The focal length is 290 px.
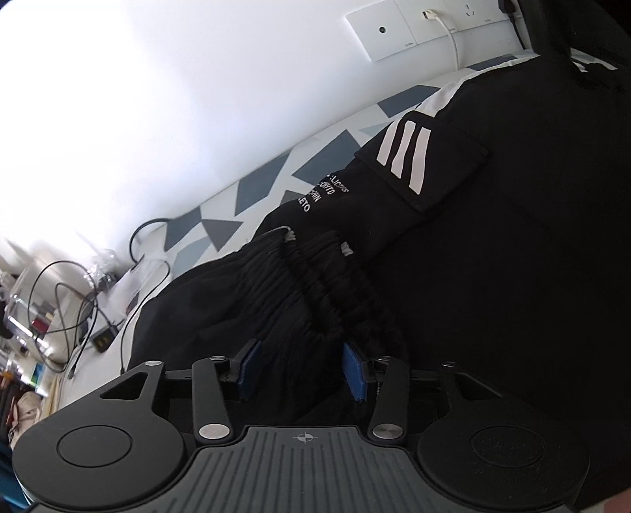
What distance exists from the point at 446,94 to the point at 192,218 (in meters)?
0.425

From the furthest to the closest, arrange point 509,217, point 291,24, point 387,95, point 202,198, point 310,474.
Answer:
point 202,198 > point 387,95 > point 291,24 > point 509,217 > point 310,474

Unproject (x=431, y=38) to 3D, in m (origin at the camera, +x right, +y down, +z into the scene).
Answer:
(0.194, -0.352, 0.300)

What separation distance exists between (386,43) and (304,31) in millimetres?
119

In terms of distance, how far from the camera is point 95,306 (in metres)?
0.554

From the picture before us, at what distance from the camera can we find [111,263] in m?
0.577

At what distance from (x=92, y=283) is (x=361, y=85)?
2.377 ft

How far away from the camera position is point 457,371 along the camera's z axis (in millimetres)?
81

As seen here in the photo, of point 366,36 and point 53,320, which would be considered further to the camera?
point 53,320

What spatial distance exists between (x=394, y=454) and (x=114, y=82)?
0.516 m

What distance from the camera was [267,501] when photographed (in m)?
0.038

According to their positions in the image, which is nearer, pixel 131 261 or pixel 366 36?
pixel 366 36

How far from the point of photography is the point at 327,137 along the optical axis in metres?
0.386

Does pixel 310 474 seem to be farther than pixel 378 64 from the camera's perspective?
No

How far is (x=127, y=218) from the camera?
0.504 metres

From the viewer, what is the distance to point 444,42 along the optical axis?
0.300 m

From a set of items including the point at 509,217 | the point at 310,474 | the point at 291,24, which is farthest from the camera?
the point at 291,24

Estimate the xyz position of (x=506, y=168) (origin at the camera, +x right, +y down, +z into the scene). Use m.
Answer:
(0.149, -0.077, 0.165)

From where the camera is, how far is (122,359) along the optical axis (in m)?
0.362

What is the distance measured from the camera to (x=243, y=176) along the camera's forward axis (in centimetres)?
47.0

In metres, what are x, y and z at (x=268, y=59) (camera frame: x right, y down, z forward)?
(-0.045, -0.306, 0.334)

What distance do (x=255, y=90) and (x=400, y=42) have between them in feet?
0.757

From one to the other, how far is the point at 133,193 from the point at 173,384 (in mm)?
504
